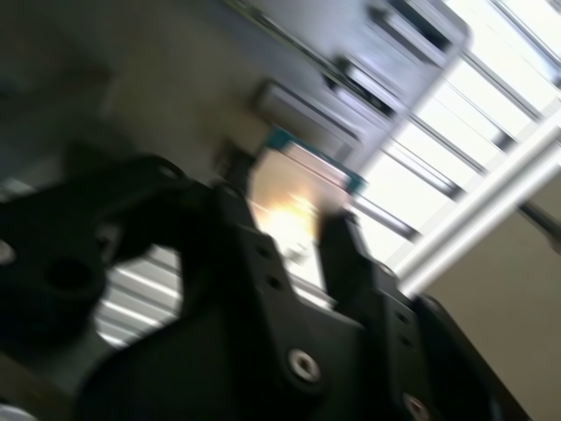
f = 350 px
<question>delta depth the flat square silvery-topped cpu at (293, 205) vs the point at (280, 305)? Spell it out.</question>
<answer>Three inches.</answer>
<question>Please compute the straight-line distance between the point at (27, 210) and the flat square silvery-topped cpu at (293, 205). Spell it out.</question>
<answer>Four inches.</answer>
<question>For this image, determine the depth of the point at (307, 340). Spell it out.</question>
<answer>Three inches.</answer>
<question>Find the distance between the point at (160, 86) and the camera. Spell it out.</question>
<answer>Seven inches.</answer>
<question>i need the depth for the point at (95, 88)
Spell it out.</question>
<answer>Seven inches.</answer>
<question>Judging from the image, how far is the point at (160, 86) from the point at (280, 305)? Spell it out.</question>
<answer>Six inches.</answer>
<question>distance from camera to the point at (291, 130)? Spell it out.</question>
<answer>Seven inches.</answer>
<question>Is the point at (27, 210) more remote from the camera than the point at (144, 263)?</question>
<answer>No.</answer>
